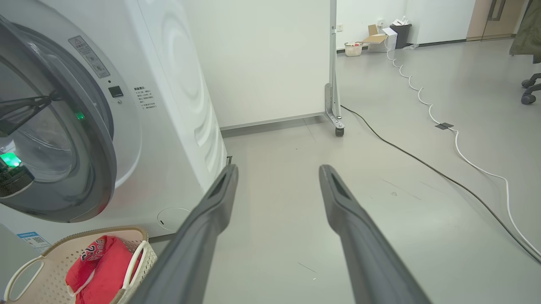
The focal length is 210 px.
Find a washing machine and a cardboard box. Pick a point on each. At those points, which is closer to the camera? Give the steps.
Washing machine: at (113, 42), depth ≈ 35.4 cm
Cardboard box: at (376, 38), depth ≈ 259.7 cm
Depths: 35.4 < 259.7
Closer: washing machine
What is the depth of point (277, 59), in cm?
90.3
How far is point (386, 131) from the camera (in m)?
1.009
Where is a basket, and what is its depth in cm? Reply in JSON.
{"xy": [45, 289], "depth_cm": 46.8}
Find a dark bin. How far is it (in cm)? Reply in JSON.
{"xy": [400, 28], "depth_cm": 258.3}
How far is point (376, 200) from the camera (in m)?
0.673
